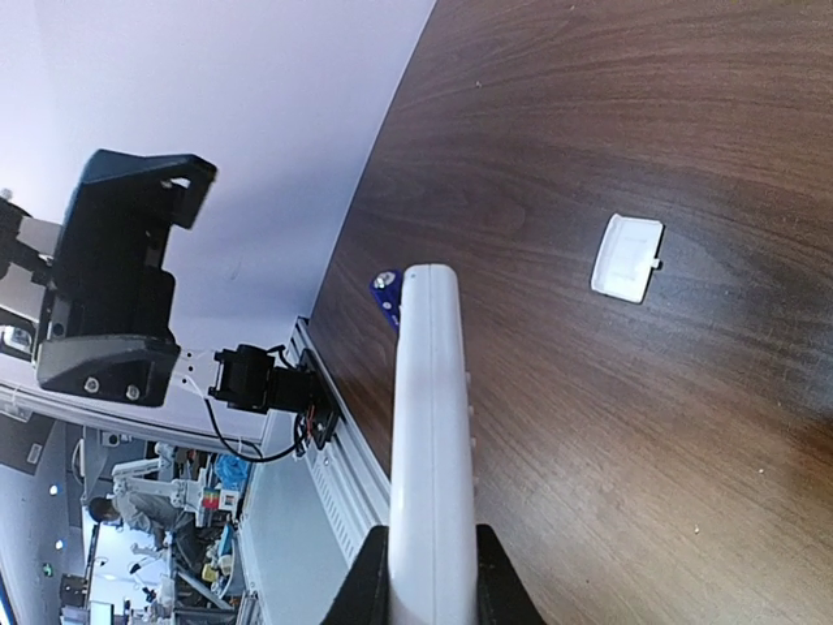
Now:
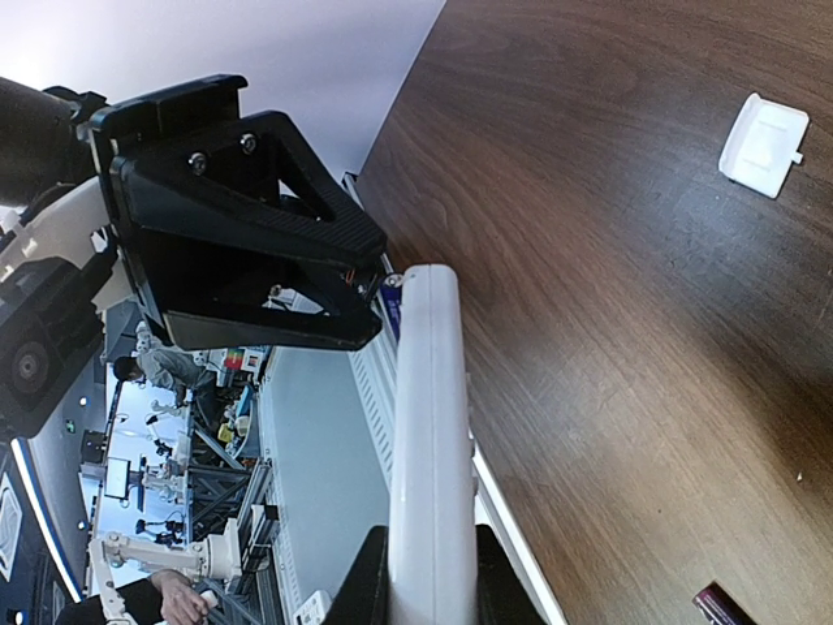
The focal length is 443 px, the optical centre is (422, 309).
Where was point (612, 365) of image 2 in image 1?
[529, 467]
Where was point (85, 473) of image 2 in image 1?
[67, 616]
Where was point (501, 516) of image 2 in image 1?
hidden
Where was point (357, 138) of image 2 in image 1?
[304, 285]
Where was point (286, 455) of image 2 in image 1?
[271, 586]
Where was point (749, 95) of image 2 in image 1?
[611, 216]
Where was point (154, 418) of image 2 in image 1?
[137, 566]
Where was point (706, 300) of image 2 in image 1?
[595, 400]
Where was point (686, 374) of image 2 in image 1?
[588, 464]
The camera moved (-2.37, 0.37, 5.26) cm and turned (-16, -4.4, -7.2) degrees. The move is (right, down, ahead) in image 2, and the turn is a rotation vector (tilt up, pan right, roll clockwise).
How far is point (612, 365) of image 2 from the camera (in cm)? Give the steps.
Same point in image 1: (529, 467)
Lens distortion: too large to triangulate
Depth by eye: about 22.9 cm
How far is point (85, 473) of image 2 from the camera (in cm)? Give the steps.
Same point in image 1: (67, 616)
Lens distortion: too large to triangulate
Depth by eye: about 267.1 cm
